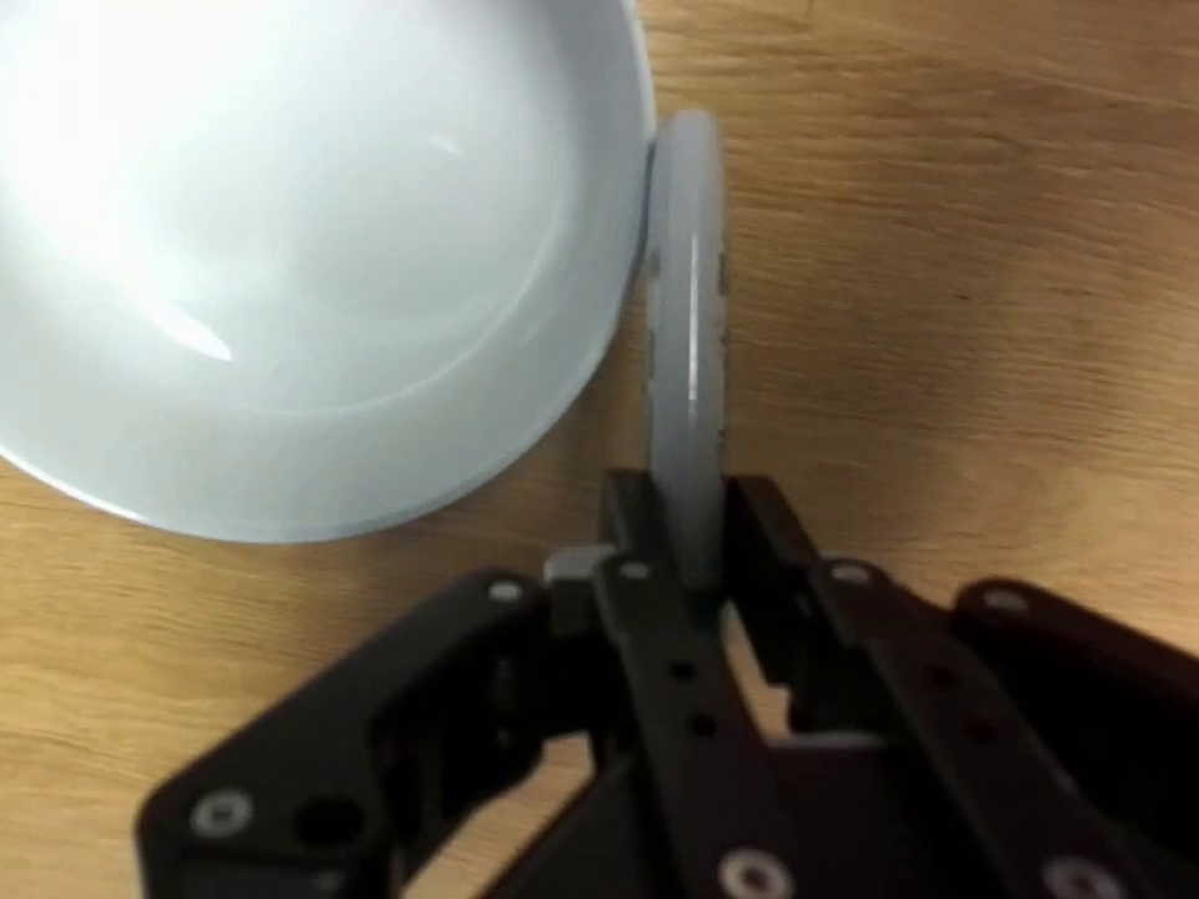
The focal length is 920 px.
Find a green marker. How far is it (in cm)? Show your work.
Pixel: (688, 312)
Edge pixels: (683, 113), (688, 588)
Size in pixels = √((688 - 683)² + (588 - 113)²) = 475 px
True size ≈ 8.9 cm
Distance = focal length × true size / size in pixels = 920 × 8.9 / 475 = 17.2 cm
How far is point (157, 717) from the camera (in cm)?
33.4
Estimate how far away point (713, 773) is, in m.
0.085
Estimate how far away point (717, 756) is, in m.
0.088
